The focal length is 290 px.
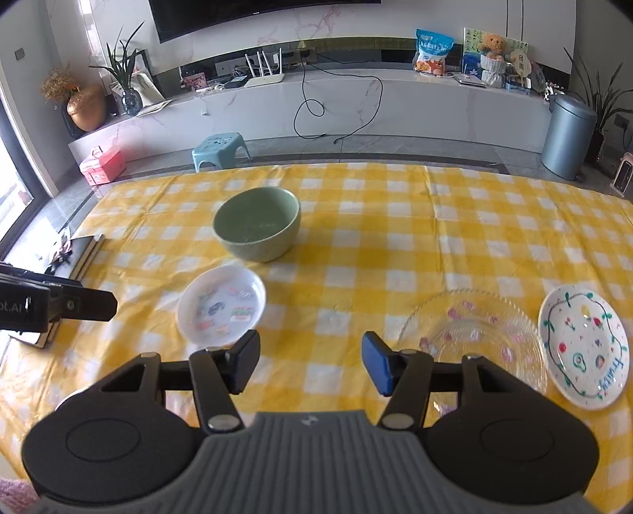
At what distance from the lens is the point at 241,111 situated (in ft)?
4.414

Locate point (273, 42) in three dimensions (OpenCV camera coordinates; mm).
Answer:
(-201, -1201, 1242)

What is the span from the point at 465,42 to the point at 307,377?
1685 mm

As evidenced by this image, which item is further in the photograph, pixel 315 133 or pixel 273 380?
pixel 315 133

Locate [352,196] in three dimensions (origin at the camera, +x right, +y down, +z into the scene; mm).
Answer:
(56, -96, 395)

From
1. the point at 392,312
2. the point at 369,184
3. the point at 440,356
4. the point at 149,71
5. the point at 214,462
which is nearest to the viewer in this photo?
the point at 214,462

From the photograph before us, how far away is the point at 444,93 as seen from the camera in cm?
111.3

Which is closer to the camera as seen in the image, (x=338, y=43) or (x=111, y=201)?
(x=111, y=201)

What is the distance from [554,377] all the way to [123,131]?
7.075 feet

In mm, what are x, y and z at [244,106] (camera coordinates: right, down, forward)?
(-342, -817, 1325)

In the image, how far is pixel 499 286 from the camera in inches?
10.73

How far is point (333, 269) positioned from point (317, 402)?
0.464 feet

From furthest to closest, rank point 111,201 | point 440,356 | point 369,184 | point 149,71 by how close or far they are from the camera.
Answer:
point 149,71, point 111,201, point 369,184, point 440,356

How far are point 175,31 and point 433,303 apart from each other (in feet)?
5.913

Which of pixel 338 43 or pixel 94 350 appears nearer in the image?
pixel 94 350

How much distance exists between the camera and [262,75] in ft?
4.353

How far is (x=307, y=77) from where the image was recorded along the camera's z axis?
1.225 meters

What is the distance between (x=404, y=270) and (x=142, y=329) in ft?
0.972

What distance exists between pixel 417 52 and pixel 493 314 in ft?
5.000

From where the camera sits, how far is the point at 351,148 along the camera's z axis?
1.296 m

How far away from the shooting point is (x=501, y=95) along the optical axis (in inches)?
40.59

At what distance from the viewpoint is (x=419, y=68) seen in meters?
1.199

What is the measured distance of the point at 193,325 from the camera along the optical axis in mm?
281
